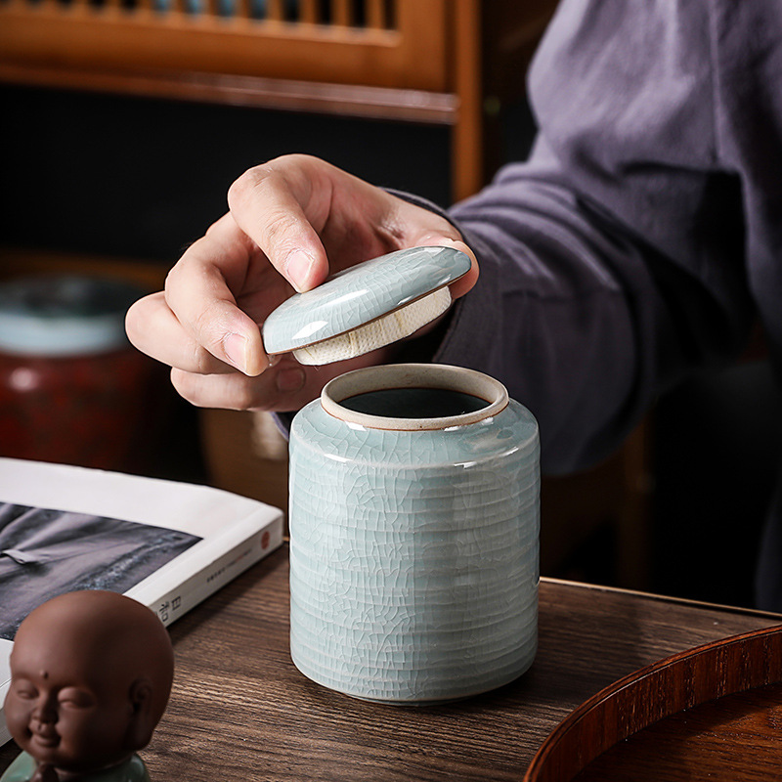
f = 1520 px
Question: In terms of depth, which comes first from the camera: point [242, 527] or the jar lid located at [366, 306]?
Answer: The jar lid located at [366, 306].

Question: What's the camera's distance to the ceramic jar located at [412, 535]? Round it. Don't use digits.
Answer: Fifty-two centimetres.

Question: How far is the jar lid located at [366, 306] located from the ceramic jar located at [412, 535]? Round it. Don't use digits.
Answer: Eight centimetres.

